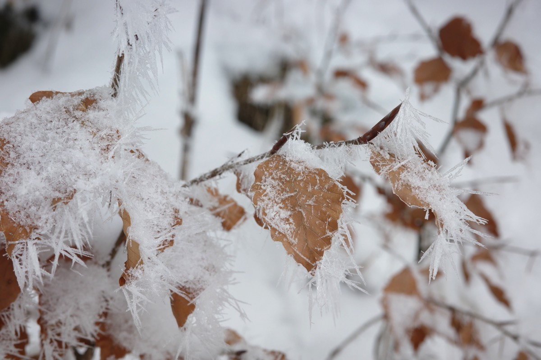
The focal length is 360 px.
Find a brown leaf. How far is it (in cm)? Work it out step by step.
Location: (300, 206)
Opposite edges: (271, 157), (322, 255)
Span in pixels = √((322 − 271)² + (255 − 157)²) = 110 px
True span ≈ 4.8 cm
Depth = focal length × true span / span in pixels = 360 × 4.8 / 110 = 15.7 cm
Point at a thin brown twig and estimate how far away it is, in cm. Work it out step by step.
Location: (314, 147)
Opposite edges: (185, 184), (397, 113)
Span in pixels = √((397 − 185)² + (184 − 113)²) = 224 px
True span ≈ 10.1 cm
Depth = focal length × true span / span in pixels = 360 × 10.1 / 224 = 16.2 cm
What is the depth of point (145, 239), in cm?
15.3
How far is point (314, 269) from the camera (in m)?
0.153
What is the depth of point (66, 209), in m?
0.150
